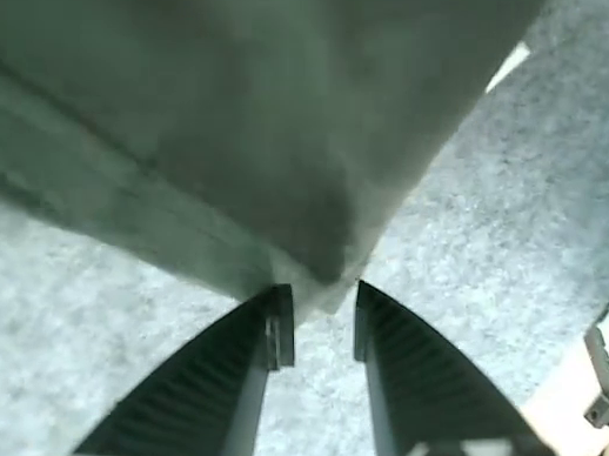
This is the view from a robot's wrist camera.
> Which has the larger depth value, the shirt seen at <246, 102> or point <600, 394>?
Point <600, 394> is deeper.
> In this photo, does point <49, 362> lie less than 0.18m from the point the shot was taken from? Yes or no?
Yes.
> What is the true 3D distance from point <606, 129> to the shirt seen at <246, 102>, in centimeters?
About 11.1cm apart.
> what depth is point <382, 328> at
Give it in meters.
0.115m.
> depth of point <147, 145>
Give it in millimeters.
Point <147, 145> sits about 119mm away.
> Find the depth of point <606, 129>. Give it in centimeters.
I'd estimate 15.7cm.
